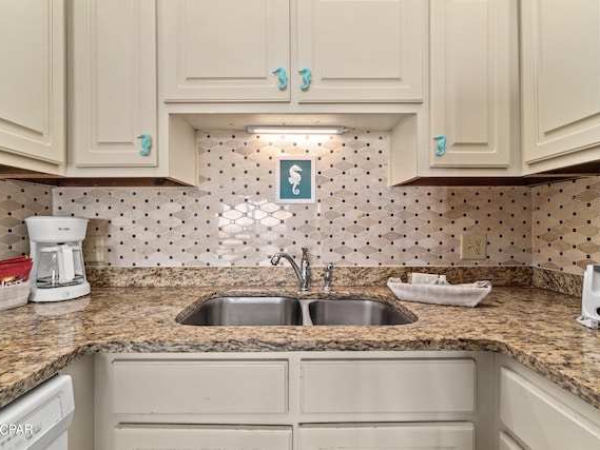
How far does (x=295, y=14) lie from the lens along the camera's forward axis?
1163 millimetres

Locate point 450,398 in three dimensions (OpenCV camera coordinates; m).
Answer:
(0.40, 0.47, 0.87)

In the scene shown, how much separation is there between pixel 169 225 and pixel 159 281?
265mm

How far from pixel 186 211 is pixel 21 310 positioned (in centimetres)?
68

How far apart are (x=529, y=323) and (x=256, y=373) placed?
0.81m

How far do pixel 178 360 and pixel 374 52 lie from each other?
1.20m

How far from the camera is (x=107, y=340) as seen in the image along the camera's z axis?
81cm

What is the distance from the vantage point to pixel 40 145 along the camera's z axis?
1031mm

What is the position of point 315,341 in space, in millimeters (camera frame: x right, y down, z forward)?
(41, 307, 843)

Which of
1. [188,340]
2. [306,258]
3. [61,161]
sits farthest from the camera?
[306,258]

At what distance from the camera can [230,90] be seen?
1.16m

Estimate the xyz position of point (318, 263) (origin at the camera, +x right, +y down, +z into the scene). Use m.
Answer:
(0.09, 0.18, 1.49)

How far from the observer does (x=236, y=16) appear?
115cm

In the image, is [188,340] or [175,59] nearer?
[188,340]

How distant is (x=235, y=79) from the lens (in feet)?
3.82

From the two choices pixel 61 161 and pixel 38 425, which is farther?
pixel 61 161

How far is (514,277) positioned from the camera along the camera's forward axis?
1.51 metres

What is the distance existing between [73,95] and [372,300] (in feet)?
4.57

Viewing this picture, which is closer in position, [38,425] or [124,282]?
[38,425]

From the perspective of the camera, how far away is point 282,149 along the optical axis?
1490 mm

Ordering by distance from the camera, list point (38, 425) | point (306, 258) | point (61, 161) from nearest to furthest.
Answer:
point (38, 425)
point (61, 161)
point (306, 258)

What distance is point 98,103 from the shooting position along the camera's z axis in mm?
1150

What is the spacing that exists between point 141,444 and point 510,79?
1670mm
